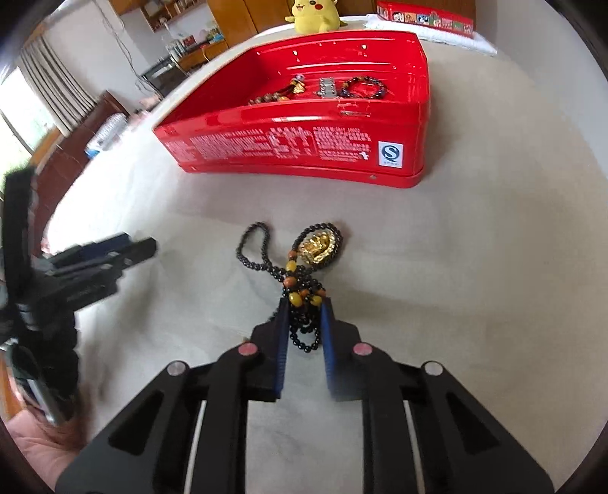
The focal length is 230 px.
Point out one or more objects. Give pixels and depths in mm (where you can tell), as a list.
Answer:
- open red tin (296, 148): 152 mm
- black bead necklace (300, 274)
- gold pendant (317, 247): 142 mm

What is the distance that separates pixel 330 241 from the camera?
142mm

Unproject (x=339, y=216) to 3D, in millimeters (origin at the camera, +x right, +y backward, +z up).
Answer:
(23, -154, 22)

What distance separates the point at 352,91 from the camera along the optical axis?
22.9cm

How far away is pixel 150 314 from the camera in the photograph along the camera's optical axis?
0.16 meters

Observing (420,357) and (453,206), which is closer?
(420,357)

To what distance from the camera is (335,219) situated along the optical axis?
15.4 cm

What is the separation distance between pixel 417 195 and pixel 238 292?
0.454 feet

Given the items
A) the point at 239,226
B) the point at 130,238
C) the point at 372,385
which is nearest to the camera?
the point at 372,385

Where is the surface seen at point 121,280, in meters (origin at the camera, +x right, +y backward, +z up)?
(-0.191, -0.185, -0.032)

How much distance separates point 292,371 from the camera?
11.7cm

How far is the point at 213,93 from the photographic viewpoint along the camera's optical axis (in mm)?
236

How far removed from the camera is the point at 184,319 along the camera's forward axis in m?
0.15

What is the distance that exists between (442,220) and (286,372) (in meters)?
0.13

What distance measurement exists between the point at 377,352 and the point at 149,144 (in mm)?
464

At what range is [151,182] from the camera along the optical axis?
0.823 ft

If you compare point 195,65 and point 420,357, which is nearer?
point 420,357
